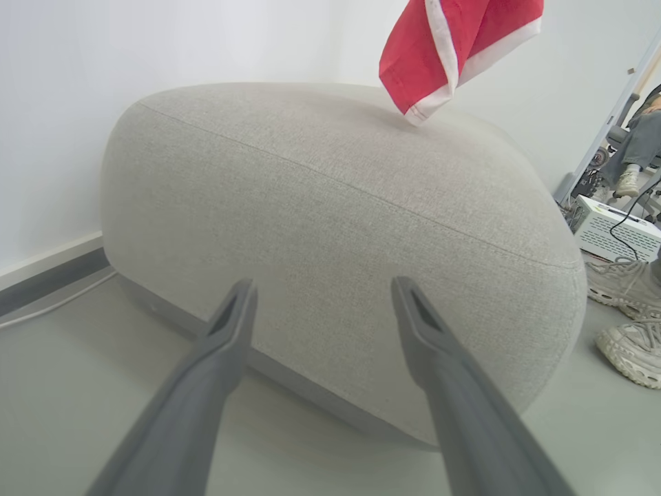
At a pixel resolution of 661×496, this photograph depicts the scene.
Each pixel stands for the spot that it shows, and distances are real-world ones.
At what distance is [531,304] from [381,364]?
0.14m

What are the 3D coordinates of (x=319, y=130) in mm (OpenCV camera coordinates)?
(-11, -123, 358)

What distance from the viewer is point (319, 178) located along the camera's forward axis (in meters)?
0.32

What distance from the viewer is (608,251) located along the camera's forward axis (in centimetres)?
114.6

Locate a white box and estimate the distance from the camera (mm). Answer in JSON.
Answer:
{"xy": [613, 228], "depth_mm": 1125}

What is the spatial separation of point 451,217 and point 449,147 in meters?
0.12

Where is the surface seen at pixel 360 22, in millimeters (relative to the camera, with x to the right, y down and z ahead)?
(94, -700, 1057)

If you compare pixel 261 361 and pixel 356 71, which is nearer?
pixel 261 361

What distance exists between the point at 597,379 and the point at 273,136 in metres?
0.78

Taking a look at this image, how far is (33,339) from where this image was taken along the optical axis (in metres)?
0.45

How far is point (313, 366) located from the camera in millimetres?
357

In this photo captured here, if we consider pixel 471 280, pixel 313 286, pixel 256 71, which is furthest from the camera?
pixel 256 71

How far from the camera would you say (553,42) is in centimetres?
116.3

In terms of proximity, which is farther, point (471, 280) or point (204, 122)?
point (204, 122)

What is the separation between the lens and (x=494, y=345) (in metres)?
0.28

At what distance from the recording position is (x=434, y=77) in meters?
0.35

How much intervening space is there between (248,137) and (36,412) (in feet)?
1.34

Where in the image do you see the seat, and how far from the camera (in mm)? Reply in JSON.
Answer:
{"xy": [337, 220], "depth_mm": 307}

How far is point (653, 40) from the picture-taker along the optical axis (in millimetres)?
1095
